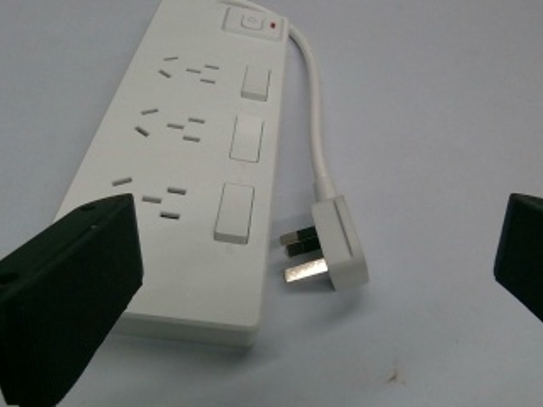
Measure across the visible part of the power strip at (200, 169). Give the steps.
True span ≈ 8.4 cm
Opposite edges: (85, 157), (274, 178)
Apparent span = √((274 − 85)² + (178 − 157)²) = 190 px
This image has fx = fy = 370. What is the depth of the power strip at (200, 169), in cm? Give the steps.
Depth = focal length × true span / apparent span = 370 × 8.4 / 190 = 16.4 cm
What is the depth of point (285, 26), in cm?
24.7
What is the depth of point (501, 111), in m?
0.285
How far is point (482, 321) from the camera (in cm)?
18.2
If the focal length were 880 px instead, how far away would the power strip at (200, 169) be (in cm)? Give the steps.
Depth = focal length × true span / apparent span = 880 × 8.4 / 190 = 38.9 cm
